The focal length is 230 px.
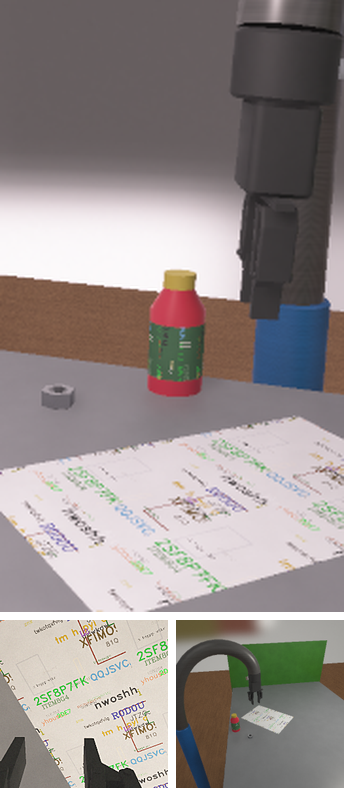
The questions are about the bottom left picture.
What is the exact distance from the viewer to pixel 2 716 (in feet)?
0.900

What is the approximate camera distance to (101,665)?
25.0 cm

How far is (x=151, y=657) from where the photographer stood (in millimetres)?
247

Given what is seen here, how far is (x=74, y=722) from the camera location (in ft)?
0.918

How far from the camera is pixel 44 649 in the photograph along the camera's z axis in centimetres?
24.0

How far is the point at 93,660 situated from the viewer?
0.811 feet

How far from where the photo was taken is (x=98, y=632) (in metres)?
0.234

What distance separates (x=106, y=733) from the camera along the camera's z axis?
28.8cm
